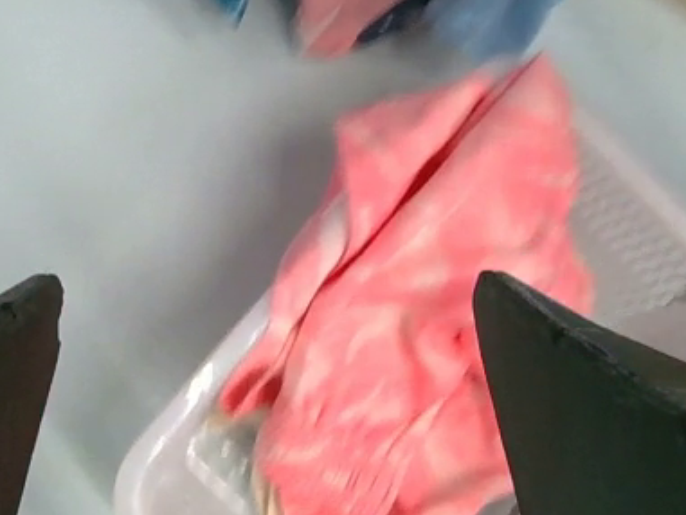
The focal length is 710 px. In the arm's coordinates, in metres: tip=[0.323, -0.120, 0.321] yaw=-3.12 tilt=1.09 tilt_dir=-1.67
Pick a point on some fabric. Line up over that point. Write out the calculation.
Fabric: at (380, 458)
Spot straight below the gripper: (162, 322)
Error right in the image ≈ 0.128 m
Error up in the image ≈ -0.082 m
Image right, in the arm's axes = (cos(yaw), sin(yaw)) = (cos(-3.12), sin(-3.12)) = (-1.000, -0.022)
Image up, in the arm's axes = (-sin(yaw), cos(yaw)) = (0.022, -1.000)
Move = error right × image right + error up × image up = 0.128 × (-1.000, -0.022) + (-0.082) × (0.022, -1.000) = (-0.130, 0.079) m
Goal = tip + move = (0.323, -0.120) + (-0.130, 0.079) = (0.193, -0.041) m
Length of the move = √((-0.130)² + 0.079²) = 0.152 m
Already lined up (within 0.02 m)? 0.152 ≥ 0.02, so no
